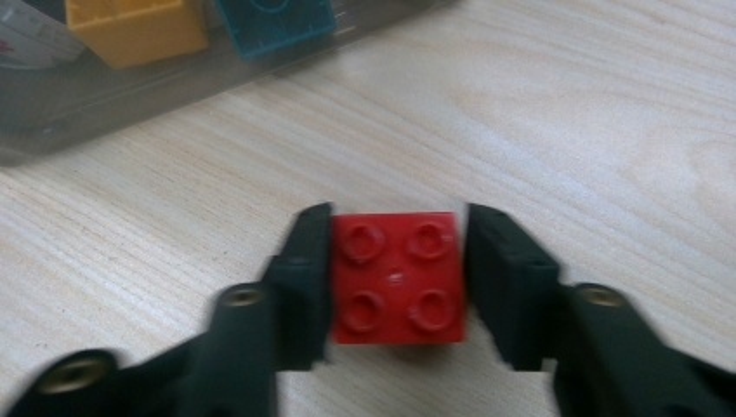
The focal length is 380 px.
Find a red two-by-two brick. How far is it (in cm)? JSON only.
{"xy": [396, 280], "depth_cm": 8.7}
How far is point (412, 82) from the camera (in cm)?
12.6
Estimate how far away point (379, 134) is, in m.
0.122
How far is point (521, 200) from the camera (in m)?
0.115
